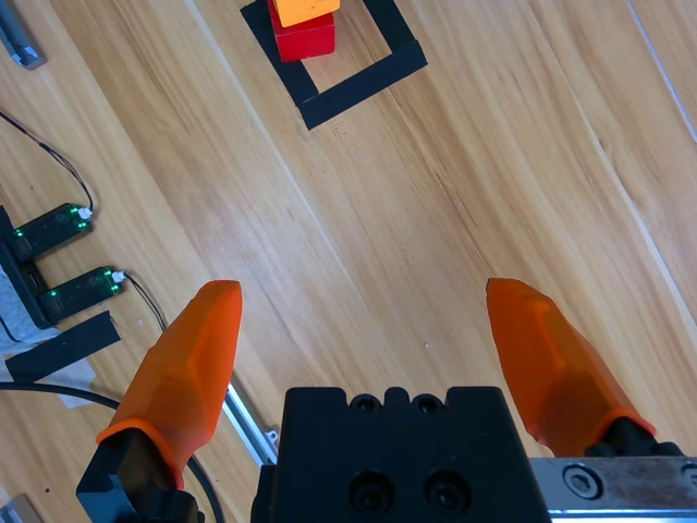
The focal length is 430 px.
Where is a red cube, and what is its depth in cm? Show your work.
Location: (310, 38)
Opposite edges: (274, 32), (333, 21)
Size in the image = √((333 − 274)² + (32 − 21)²) = 60 px
Actual size ≈ 3.9 cm
Depth = focal length × actual size ÷ size in the image = 430 × 3.9 ÷ 60 = 27.9 cm
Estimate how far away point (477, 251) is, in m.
0.328
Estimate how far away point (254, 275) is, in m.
0.325
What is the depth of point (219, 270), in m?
0.324
